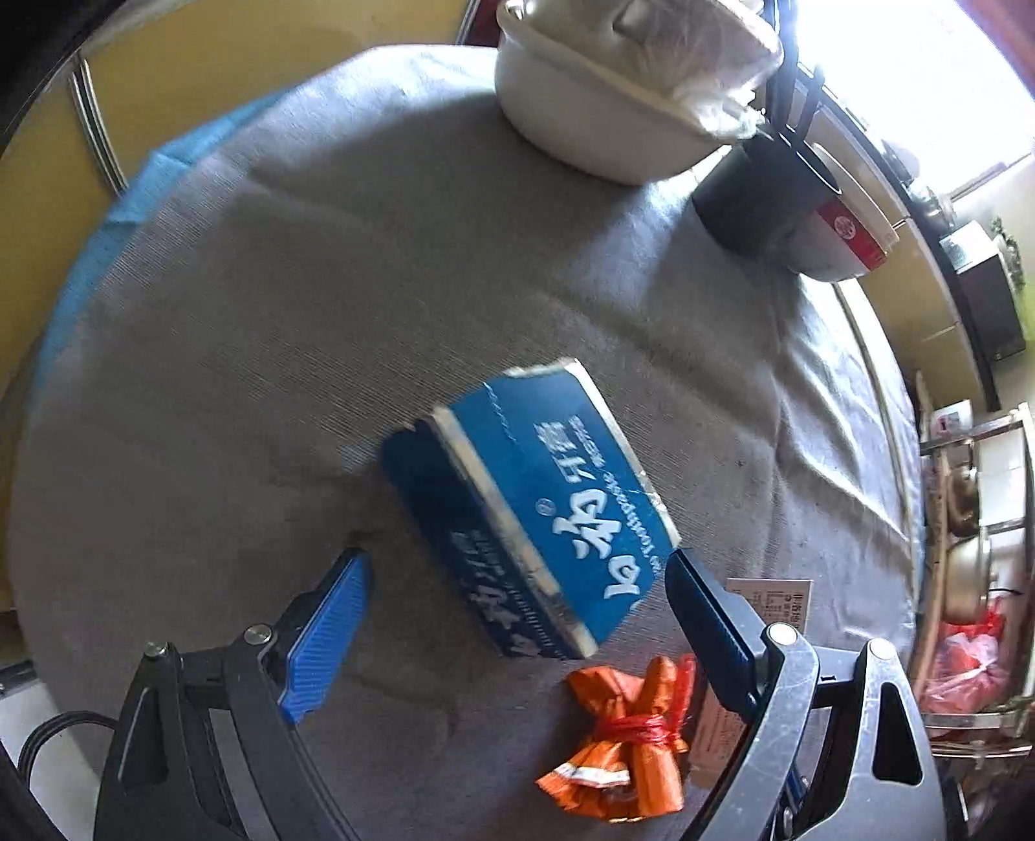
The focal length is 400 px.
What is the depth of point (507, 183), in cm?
18.8
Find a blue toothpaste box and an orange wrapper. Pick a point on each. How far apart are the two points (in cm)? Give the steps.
Blue toothpaste box: pixel (522, 483), depth ≈ 11.4 cm
Orange wrapper: pixel (623, 775), depth ≈ 10.3 cm
Gap in the image plane ≈ 11.5 cm
Depth gap = 11.4 - 10.3 = 1.1 cm
Straight-line distance = sqrt(gap in the image plane^2 + depth gap^2) = sqrt(11.5^2 + 1.1^2) = 11.6 cm
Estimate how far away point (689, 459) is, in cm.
18.5
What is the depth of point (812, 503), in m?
0.22
